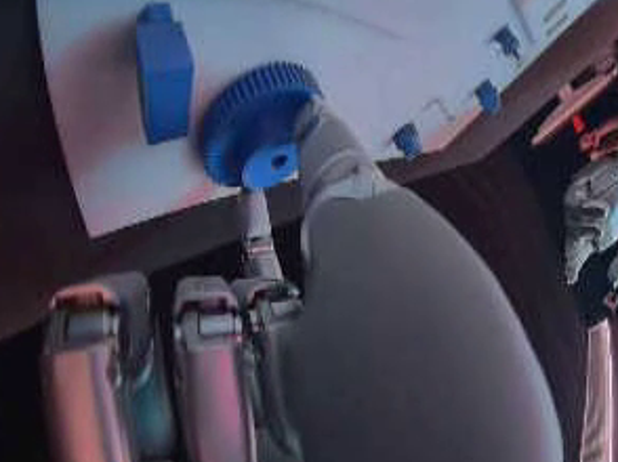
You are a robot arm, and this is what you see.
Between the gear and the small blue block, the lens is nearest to the small blue block.
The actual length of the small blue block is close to 0.031 m.
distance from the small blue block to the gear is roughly 0.059 m
